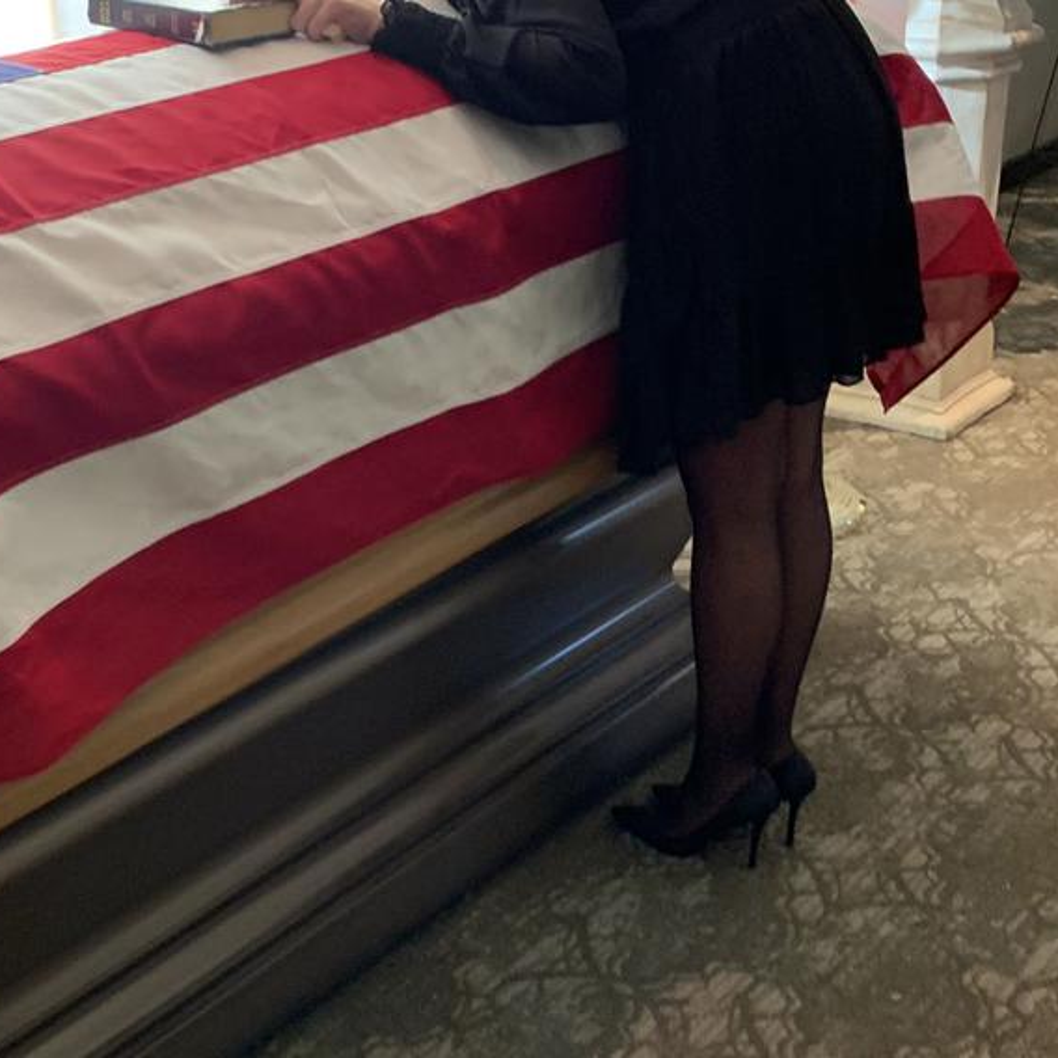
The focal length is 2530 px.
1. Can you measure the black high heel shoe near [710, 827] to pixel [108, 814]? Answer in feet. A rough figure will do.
3
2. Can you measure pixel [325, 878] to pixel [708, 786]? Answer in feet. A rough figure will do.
2
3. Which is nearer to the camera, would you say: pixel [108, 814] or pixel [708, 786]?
pixel [108, 814]
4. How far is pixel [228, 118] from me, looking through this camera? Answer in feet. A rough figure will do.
9
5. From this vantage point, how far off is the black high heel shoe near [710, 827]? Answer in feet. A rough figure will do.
11
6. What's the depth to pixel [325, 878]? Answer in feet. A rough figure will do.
10
